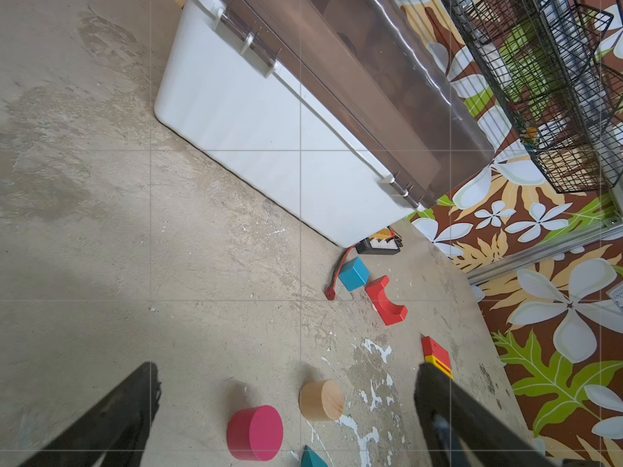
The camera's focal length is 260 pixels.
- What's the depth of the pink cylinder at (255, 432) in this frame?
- About 17.5 cm.
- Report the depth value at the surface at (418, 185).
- Roughly 31.4 cm from the viewpoint.
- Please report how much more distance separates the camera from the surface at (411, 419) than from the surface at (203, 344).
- About 15.0 cm.
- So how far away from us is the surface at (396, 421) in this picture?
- That's 33.1 cm.
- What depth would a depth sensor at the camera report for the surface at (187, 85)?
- Looks like 23.5 cm.
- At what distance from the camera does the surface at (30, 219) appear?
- Its depth is about 15.6 cm.
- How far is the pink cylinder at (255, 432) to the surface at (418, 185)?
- Best guess: 27.7 cm.
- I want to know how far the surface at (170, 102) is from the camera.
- The camera is 24.8 cm from the surface at (170, 102).
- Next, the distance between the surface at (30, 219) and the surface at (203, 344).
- It comes to 14.4 cm.
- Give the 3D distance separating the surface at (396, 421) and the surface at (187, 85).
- Roughly 41.9 cm in a straight line.
